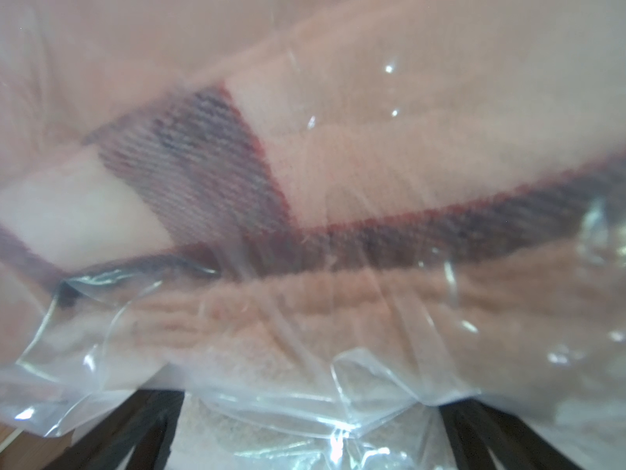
Input: What is the depth value of pixel (502, 428)?
Output: 3 inches
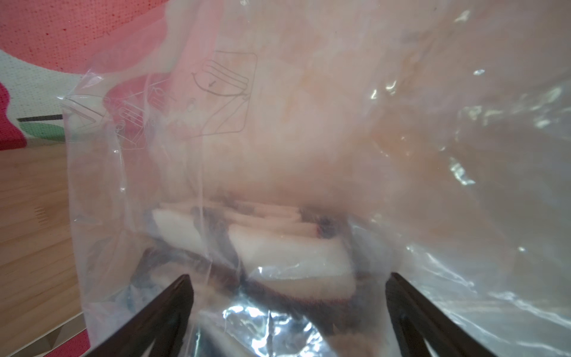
Input: What is the depth value of pixel (512, 22)?
Output: 3 inches
